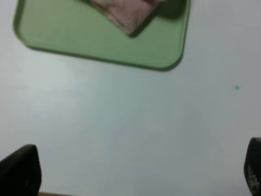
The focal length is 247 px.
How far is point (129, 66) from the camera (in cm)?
39.2
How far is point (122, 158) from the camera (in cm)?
37.2
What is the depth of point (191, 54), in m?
0.395
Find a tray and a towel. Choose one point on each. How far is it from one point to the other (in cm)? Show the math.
Tray: at (74, 36), depth ≈ 39.5 cm
Towel: at (127, 14), depth ≈ 36.7 cm
Offset across the image ≈ 8.9 cm
Depth offset = 39.5 − 36.7 = 2.8 cm
Total distance = √(offset across the image² + depth offset²) = √(8.9² + 2.8²) = 9.3 cm
